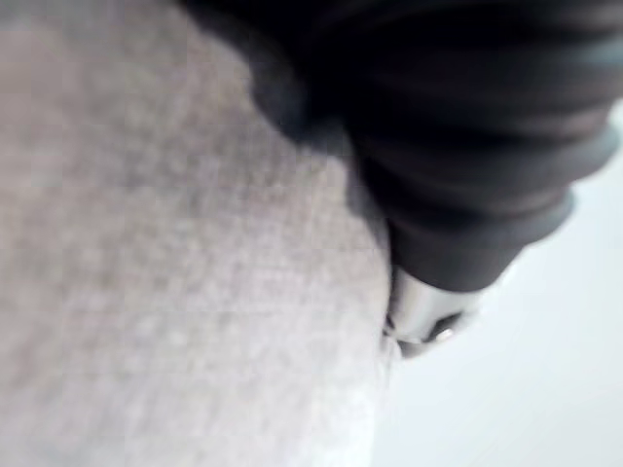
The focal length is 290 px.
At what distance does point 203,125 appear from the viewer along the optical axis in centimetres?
5.3

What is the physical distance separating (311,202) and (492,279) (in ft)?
0.151

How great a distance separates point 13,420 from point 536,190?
0.268 ft

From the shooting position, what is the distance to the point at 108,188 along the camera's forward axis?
45mm

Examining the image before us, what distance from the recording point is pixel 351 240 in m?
0.069

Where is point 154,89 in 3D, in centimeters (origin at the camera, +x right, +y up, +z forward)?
(-2.7, 2.5, 4.9)

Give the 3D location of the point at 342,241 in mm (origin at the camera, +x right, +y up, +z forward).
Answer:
(5, 0, 68)

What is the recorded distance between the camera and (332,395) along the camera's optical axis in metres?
0.064

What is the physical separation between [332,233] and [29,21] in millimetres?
58

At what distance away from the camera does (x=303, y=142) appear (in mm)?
63

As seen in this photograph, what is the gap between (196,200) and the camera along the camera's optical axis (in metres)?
0.052

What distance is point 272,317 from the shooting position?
5.6cm

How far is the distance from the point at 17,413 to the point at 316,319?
0.149 ft

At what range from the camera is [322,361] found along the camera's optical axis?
0.205 ft

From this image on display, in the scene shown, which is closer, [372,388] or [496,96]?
[496,96]

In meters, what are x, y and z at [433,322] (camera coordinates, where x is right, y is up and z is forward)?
(0.032, -0.022, 0.082)

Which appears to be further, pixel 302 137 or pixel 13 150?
pixel 302 137

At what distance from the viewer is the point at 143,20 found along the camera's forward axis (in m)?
0.047

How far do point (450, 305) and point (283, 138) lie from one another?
0.190ft

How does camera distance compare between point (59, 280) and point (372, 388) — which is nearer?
point (59, 280)

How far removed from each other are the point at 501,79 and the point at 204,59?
49 mm
